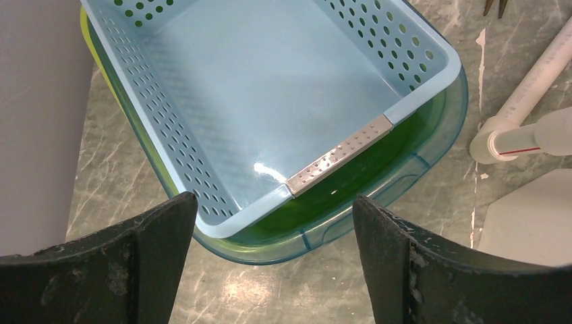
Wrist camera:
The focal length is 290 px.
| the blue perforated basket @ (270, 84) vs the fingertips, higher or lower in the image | higher |
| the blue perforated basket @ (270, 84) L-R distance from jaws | 0.011 metres to the left |
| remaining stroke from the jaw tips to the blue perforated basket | 0.180 metres |
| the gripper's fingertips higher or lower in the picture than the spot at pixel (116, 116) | lower |
